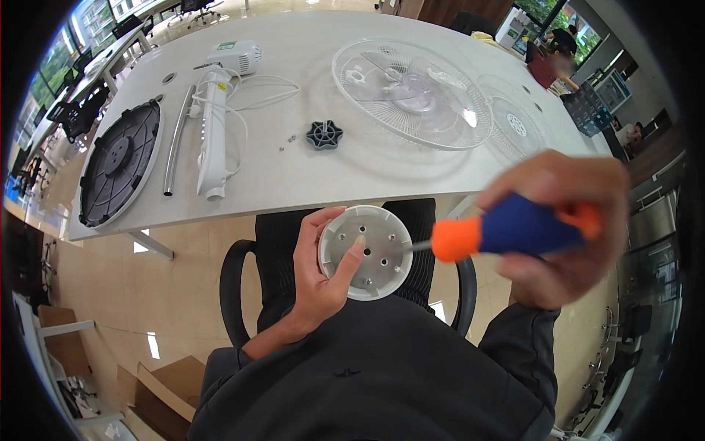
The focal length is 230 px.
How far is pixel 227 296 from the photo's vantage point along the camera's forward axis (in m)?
0.432

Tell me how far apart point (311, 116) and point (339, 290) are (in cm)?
41.4

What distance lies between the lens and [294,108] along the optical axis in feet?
1.575

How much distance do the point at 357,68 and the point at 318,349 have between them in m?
0.642

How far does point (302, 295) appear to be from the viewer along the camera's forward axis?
9.35 inches

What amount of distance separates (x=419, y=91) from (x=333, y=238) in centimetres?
48.8

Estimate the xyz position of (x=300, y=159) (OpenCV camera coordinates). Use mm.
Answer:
(-99, -126, 438)

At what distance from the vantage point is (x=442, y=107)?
54.2 cm

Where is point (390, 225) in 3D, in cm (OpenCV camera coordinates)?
(4.6, 0.4, 25.6)

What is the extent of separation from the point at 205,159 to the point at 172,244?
107.1 cm

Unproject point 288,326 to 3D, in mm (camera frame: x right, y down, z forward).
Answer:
(-78, 133, 259)

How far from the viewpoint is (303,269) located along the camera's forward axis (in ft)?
0.754

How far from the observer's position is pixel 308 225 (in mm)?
240

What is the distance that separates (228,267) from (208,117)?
1.102 feet

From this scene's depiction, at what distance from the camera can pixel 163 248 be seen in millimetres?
1006

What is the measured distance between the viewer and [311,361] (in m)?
0.259

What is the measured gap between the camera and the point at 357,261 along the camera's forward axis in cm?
23.6
